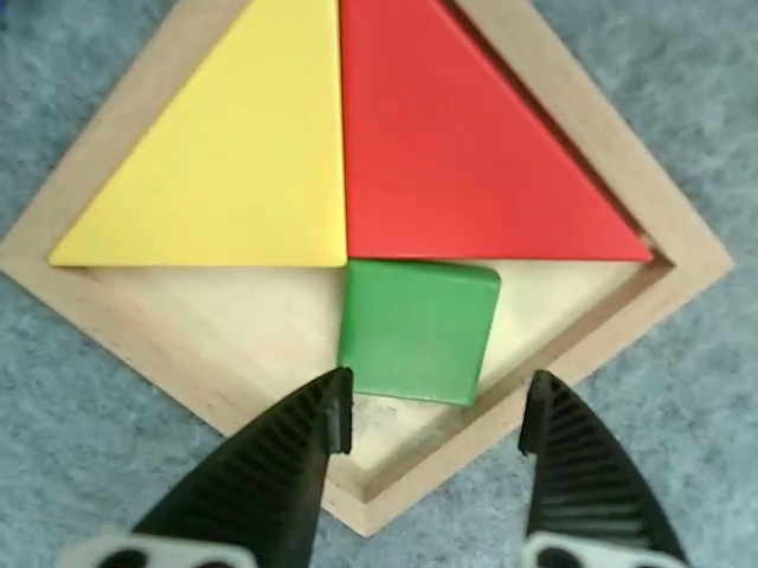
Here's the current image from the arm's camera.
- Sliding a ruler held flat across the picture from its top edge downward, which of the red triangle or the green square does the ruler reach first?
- the red triangle
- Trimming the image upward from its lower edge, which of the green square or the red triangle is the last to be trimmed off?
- the red triangle
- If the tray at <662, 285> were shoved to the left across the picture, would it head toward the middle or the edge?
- the middle
